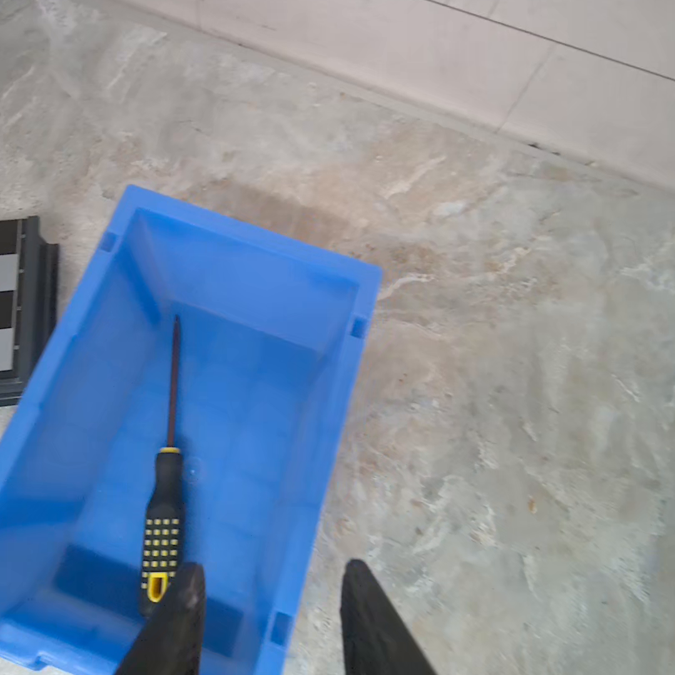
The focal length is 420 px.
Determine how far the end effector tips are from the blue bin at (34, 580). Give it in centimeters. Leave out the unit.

22.8

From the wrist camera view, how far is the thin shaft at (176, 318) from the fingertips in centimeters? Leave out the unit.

25.1

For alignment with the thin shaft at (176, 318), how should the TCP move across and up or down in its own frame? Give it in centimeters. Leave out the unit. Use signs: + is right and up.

-7.9, -5.2

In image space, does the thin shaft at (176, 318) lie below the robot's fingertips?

no

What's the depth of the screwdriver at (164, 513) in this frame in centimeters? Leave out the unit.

26.6

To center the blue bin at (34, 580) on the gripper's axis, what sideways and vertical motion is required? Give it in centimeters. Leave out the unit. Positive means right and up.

-14.4, -14.8

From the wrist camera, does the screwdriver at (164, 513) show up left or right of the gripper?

left

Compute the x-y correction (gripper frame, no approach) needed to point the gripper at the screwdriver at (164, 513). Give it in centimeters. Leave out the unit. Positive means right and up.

-7.2, -12.9

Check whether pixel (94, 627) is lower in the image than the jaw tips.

yes

